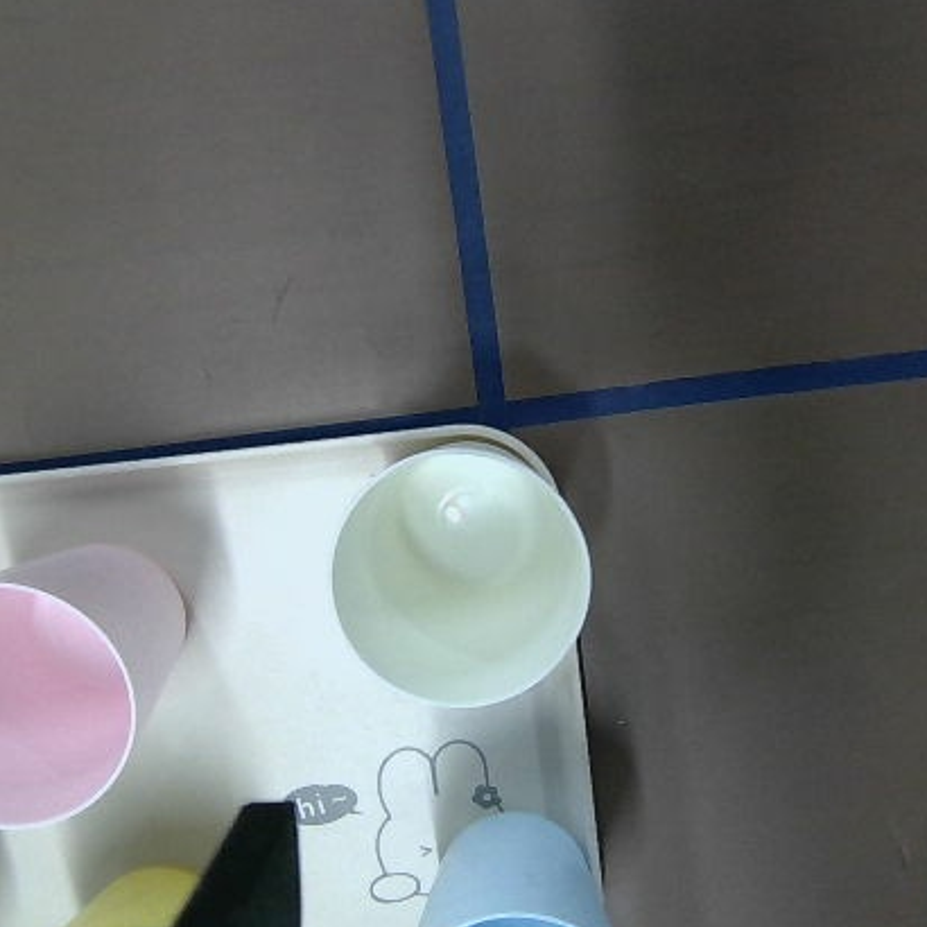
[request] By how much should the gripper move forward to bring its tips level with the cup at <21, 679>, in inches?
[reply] 7.8 inches or so.
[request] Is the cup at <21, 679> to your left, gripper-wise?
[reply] Yes
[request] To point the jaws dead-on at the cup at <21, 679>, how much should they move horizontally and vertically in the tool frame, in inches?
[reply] Go 7.7 inches left and 1.8 inches down.
